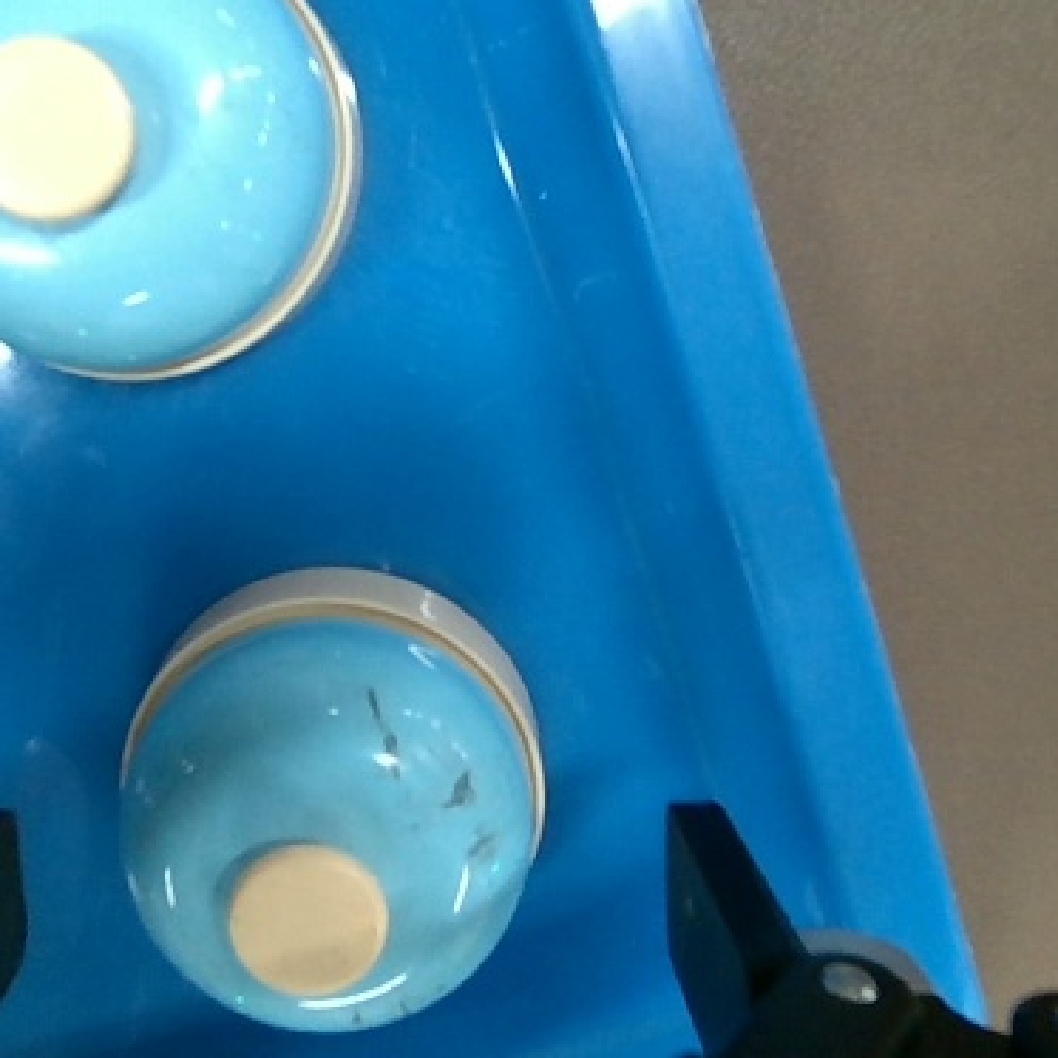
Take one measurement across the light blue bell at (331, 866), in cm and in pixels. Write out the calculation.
Physical size ≈ 6.2 cm
Edges: (331, 568), (331, 1031)
Apparent size = 1031 - 568 = 463 px
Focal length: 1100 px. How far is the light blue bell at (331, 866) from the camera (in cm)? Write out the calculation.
Distance = focal length × physical size / apparent size = 1100 × 6.2 / 463 = 14.7 cm
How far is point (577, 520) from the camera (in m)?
0.168
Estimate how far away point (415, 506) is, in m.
0.169
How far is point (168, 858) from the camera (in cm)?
14.2
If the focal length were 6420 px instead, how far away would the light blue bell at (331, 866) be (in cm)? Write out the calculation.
Distance = focal length × physical size / apparent size = 6420 × 6.2 / 463 = 86.0 cm
